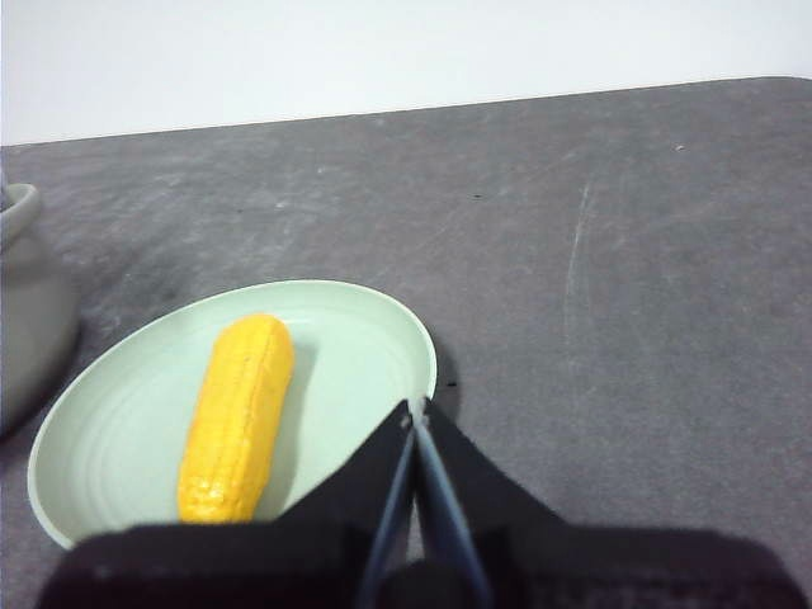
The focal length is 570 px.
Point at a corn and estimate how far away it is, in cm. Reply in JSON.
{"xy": [235, 424], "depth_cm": 25.3}
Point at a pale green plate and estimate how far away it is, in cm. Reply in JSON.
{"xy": [108, 447], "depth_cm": 29.6}
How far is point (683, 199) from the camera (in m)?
0.45
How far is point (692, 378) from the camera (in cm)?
29.1
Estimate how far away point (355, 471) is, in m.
0.09
